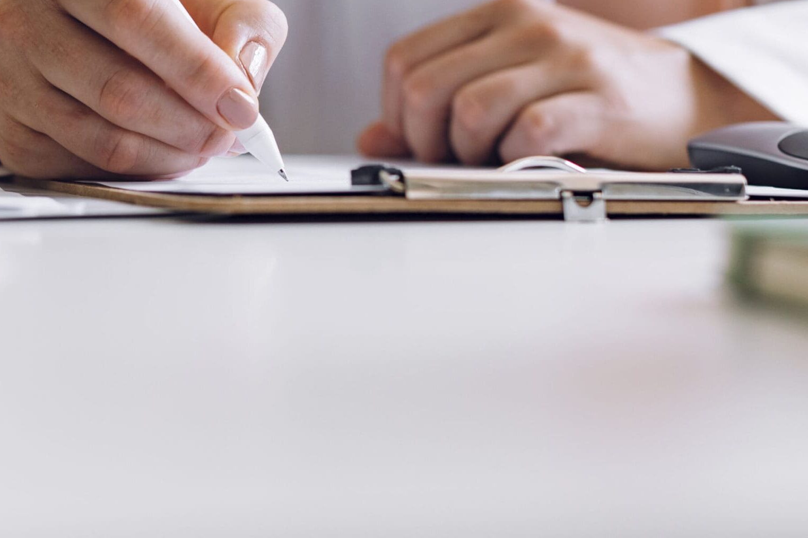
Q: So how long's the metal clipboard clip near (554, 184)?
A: I'd say 10.9 cm.
